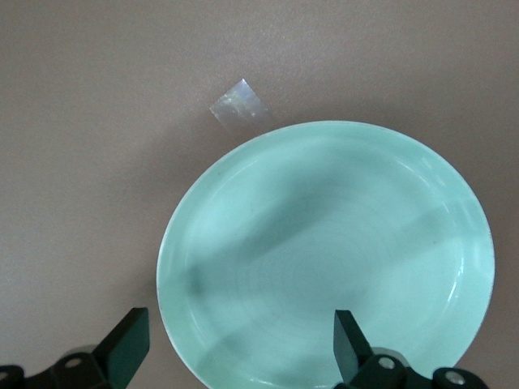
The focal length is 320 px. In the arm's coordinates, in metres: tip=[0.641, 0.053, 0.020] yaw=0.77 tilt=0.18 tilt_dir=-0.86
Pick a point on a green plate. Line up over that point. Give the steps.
Green plate: at (324, 259)
Spot straight below the gripper: (244, 295)
Offset right in the picture ≈ 0.047 m
Offset up in the picture ≈ 0.020 m
Picture right, in the arm's axes = (cos(yaw), sin(yaw)) = (cos(0.77), sin(0.77)) = (0.718, 0.696)
Picture up, in the arm's axes = (-sin(yaw), cos(yaw)) = (-0.696, 0.718)
Move = offset right * picture right + offset up * picture up = 0.047 * (0.718, 0.696) + 0.020 * (-0.696, 0.718) = (0.020, 0.047) m
New position = tip + move = (0.641, 0.053) + (0.020, 0.047) = (0.661, 0.100) m
Length of the move = sqrt(0.020^2 + 0.047^2) = 0.051 m
Already lined up (within 0.02 m)? 0.051 >= 0.02, so no
